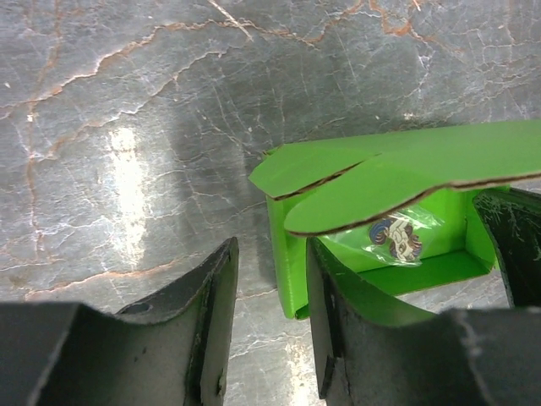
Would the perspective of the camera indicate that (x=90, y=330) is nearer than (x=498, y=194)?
Yes

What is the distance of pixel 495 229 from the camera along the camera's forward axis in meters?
0.172

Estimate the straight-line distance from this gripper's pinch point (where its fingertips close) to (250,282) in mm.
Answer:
42

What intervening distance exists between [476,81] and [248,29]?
131mm

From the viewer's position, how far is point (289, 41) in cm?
15.7

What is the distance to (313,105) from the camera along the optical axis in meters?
0.167

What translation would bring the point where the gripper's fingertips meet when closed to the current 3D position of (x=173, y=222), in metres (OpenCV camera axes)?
(-0.048, -0.010, 0.015)

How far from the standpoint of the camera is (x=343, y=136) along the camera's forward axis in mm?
174

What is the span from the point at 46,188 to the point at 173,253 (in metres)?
0.064

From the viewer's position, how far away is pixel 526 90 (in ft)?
0.638

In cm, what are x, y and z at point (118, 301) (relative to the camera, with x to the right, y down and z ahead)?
(-7.9, 4.9, 16.7)

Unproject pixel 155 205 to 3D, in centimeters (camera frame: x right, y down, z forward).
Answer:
(-5.8, 0.1, 16.0)

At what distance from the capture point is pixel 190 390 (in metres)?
0.070

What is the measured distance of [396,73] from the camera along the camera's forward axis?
0.173 metres

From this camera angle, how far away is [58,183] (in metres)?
0.148

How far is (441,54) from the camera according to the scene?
6.95 inches

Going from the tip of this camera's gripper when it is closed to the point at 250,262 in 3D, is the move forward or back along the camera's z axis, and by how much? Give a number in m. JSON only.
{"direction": "forward", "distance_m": 0.029}

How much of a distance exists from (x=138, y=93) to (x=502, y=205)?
184mm

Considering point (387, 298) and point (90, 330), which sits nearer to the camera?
point (90, 330)

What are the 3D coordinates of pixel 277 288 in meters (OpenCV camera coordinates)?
(0.001, 0.048, 0.186)

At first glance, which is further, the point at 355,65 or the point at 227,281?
the point at 355,65

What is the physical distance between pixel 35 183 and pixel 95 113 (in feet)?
0.134

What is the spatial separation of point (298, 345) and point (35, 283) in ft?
0.469

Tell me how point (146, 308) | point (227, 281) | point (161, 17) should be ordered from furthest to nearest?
point (161, 17) → point (227, 281) → point (146, 308)

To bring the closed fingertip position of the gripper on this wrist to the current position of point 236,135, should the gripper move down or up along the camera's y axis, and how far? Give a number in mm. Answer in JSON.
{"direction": "up", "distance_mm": 53}

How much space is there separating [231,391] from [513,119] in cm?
23.4

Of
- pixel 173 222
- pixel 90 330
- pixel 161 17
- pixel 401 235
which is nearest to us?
pixel 90 330
